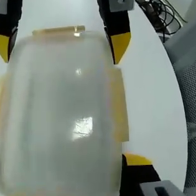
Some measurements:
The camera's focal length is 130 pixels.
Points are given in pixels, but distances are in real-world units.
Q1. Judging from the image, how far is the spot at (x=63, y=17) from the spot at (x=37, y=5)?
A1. About 11.3 centimeters.

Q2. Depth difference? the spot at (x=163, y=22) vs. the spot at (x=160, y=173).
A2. About 25.4 centimeters.

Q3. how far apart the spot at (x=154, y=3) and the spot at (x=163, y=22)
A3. About 10.0 centimeters.

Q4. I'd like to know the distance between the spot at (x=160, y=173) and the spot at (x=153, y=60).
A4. About 18.3 centimeters.

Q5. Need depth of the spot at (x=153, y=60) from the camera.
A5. About 21.8 centimeters.

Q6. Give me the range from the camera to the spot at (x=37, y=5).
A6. About 26.3 centimeters.

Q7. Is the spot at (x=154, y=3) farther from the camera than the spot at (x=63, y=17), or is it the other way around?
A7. The spot at (x=154, y=3).

